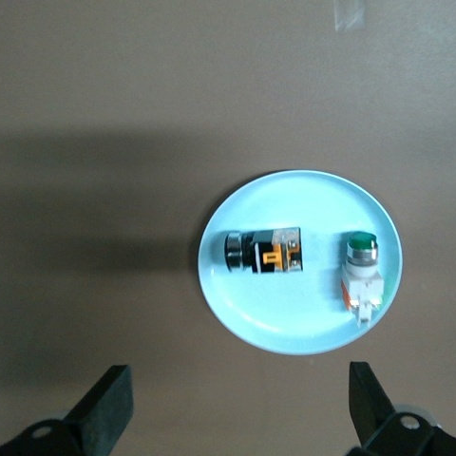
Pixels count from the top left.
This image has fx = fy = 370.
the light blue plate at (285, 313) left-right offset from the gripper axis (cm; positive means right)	+2.9
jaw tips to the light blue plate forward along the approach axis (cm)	20.3
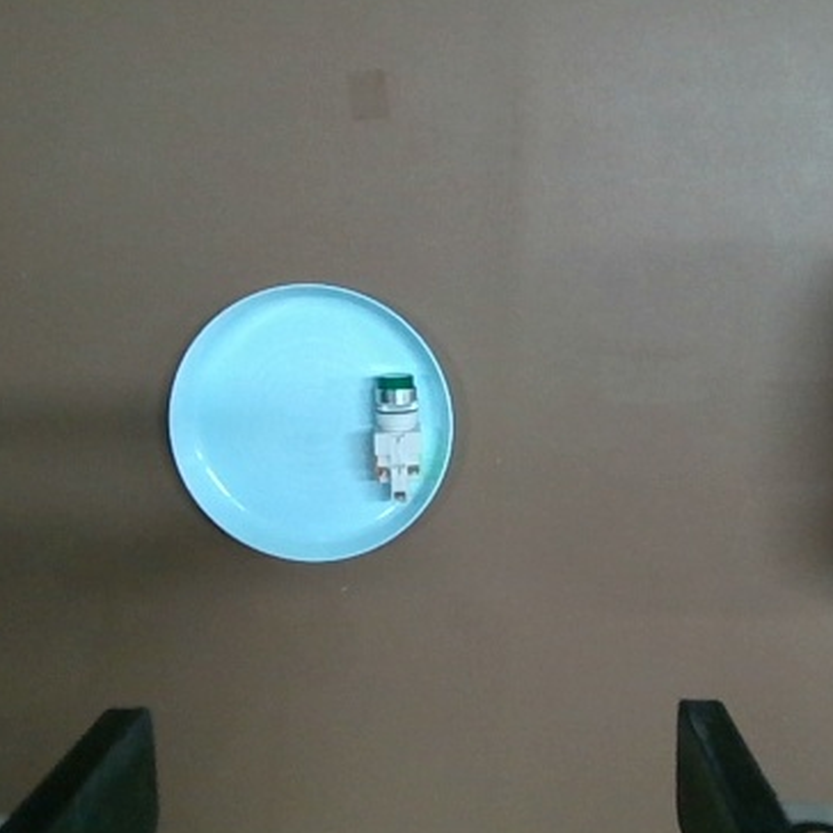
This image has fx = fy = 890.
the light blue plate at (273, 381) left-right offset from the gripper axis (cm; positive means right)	-12.5
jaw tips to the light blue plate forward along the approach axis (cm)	42.7
